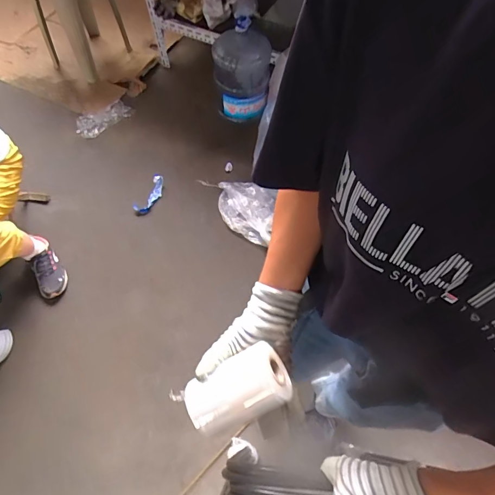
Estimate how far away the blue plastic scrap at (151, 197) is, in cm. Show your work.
Endpoints: (162, 176), (136, 215)
Physical size ≈ 20.6 cm
Apparent size = √((162 − 136)² + (215 − 176)²) = 47 px
Focal length ≈ 380 px
Distance from the camera = focal length × physical size ÷ apparent size = 380 × 20.6 ÷ 47 = 166.6 cm
